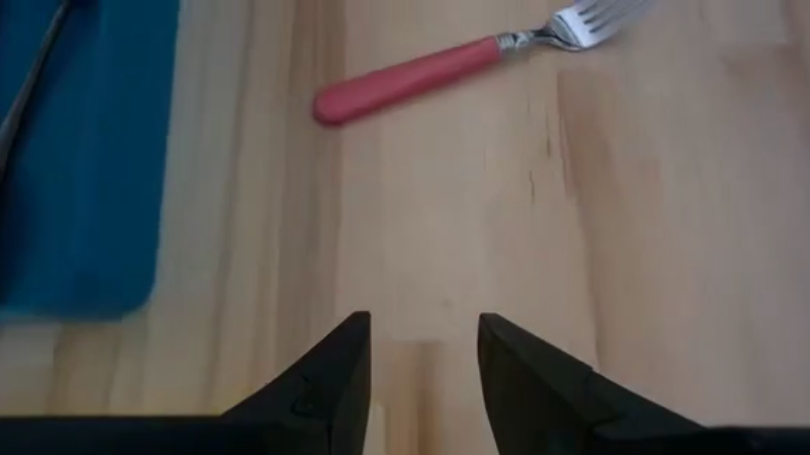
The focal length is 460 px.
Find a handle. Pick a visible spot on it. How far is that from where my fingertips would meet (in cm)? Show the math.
Where the fingertips would meet: pixel (437, 338), depth ≈ 11.0 cm
Handle: pixel (358, 96), depth ≈ 22.2 cm
Forward = object depth - fingertip depth = 22.2 - 11.0 = 11.2 cm
Right of the fingertips ≈ -2.8 cm
Down from the fingertips ≈ -9.8 cm
Straight-line distance = √(forward² + right² + down²) = √(11.2² + (-2.8)² + (-9.8)²) = 15.1 cm
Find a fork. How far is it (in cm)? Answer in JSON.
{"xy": [584, 23], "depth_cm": 24.5}
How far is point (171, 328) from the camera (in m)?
0.19
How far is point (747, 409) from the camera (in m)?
0.20
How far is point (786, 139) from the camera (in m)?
0.23
